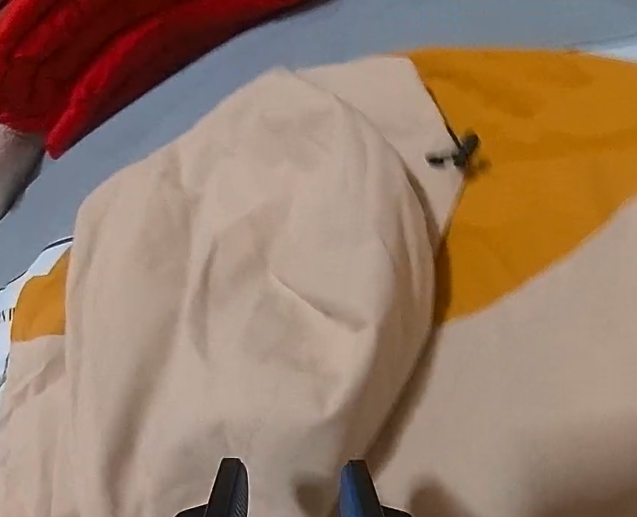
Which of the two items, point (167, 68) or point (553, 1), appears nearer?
point (553, 1)

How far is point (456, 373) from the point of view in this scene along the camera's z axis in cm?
18.8

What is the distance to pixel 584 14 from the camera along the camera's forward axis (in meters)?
0.297

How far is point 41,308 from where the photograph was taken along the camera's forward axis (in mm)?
342

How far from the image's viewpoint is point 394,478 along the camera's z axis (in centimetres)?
17.2

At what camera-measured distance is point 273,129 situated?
0.269 meters

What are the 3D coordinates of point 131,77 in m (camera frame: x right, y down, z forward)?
(-0.253, -0.267, 0.576)

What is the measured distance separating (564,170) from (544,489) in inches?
6.13

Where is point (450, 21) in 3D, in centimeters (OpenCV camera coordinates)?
(11.8, -21.9, 36.3)

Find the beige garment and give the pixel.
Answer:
[243, 293]

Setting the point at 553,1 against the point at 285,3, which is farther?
the point at 285,3

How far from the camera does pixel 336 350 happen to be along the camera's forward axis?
0.579ft

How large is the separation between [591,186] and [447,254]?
8.5 cm

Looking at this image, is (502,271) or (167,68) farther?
(167,68)

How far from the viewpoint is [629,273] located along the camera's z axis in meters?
0.174

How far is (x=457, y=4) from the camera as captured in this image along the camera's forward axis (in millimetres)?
376

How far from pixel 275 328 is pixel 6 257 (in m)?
0.584

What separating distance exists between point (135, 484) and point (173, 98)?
0.471 meters
